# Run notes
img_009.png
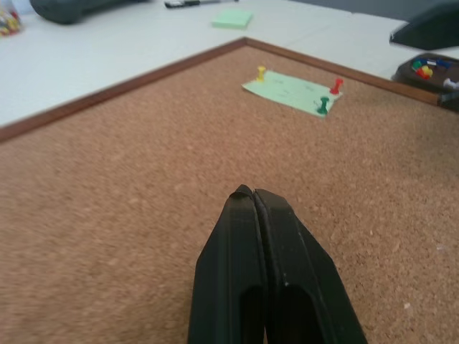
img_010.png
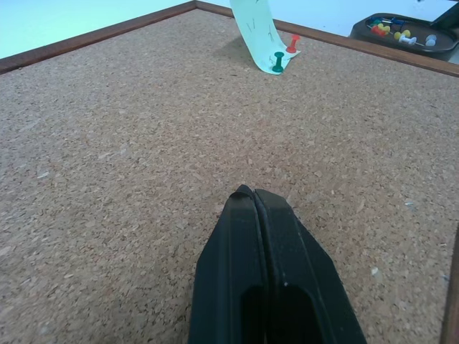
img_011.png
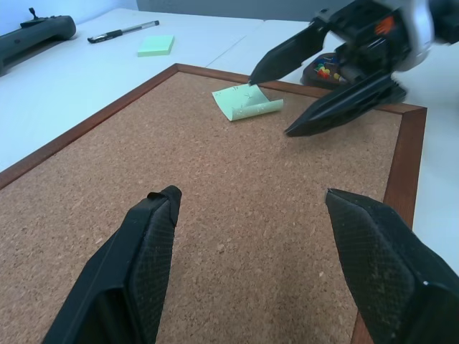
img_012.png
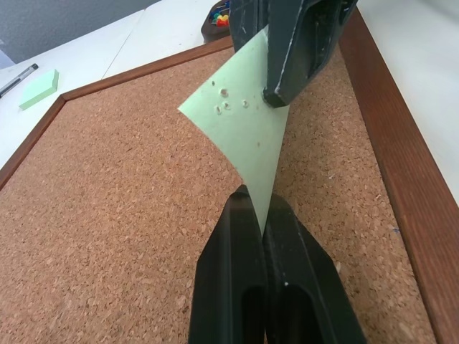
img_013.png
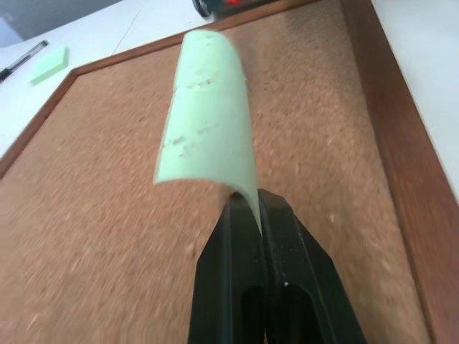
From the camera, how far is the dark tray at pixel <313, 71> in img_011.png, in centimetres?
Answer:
roughly 33.0 cm
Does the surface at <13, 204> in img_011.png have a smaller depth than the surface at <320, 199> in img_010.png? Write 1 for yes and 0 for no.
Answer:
0
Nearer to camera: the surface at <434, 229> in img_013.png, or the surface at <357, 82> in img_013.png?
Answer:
the surface at <434, 229> in img_013.png
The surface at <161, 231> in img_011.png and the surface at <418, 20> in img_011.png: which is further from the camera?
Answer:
the surface at <418, 20> in img_011.png
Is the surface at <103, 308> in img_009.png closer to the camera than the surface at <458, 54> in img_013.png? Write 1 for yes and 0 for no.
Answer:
1
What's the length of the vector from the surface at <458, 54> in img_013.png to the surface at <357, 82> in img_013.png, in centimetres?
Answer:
roughly 4.8 cm
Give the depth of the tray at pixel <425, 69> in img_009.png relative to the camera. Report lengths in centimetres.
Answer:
roughly 27.5 cm
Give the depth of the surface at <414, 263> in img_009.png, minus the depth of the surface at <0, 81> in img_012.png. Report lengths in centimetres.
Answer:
-41.1 cm
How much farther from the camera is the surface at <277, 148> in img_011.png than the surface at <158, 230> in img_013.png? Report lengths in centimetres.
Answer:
10.4 cm
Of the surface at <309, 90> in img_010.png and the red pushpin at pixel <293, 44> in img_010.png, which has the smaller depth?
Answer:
the surface at <309, 90> in img_010.png
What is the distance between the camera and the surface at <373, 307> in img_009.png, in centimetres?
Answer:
roughly 11.2 cm
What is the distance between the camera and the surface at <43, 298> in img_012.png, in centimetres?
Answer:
roughly 13.1 cm
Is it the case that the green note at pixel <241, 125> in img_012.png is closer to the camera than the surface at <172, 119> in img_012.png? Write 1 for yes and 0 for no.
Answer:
1
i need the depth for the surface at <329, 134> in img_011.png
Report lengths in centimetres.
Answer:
roughly 24.3 cm
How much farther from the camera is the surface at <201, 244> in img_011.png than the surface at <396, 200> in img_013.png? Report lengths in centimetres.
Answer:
7.1 cm
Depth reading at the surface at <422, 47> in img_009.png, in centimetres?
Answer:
roughly 19.2 cm
